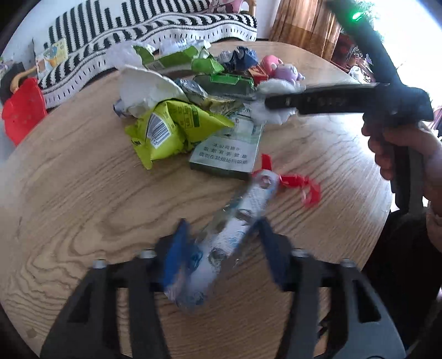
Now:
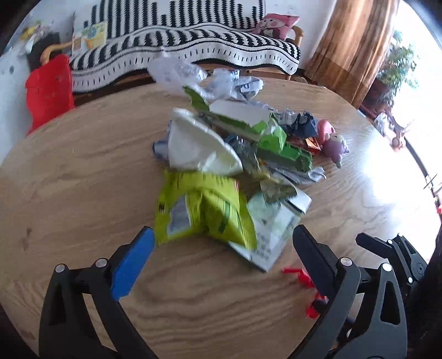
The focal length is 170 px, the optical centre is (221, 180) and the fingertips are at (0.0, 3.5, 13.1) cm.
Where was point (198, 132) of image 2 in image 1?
[140, 74]
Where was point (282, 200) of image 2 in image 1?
[232, 116]
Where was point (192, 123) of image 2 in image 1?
[134, 69]
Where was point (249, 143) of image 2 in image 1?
[192, 79]
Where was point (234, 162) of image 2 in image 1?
[174, 89]
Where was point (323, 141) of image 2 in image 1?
[271, 71]
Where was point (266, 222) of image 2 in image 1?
[229, 135]
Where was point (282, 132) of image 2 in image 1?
[218, 64]
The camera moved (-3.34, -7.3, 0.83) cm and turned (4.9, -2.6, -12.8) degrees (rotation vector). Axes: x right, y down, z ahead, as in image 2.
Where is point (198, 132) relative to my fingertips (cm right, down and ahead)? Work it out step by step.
In image 1: (140, 74)
Lens distortion: too large to triangulate
Estimated depth ≈ 14.3 cm
Right of the camera ≈ -2.0 cm
Down from the camera ≈ -4.2 cm
From the fingertips = (right, down, depth) − fingertips = (-2.0, -4.2, 14.3) − (0.0, 3.5, 13.1) = (-2.0, -7.7, 1.2) cm
Between the fingers? no
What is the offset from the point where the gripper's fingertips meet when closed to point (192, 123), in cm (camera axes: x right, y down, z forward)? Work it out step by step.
In image 1: (134, 69)
Lens distortion: too large to triangulate
Estimated depth ≈ 14.0 cm
Right of the camera ≈ -2.6 cm
Down from the camera ≈ -4.9 cm
From the fingertips = (right, down, depth) − fingertips = (-2.6, -4.9, 14.0) − (0.0, 3.5, 13.1) = (-2.6, -8.4, 0.9) cm
Between the fingers? no
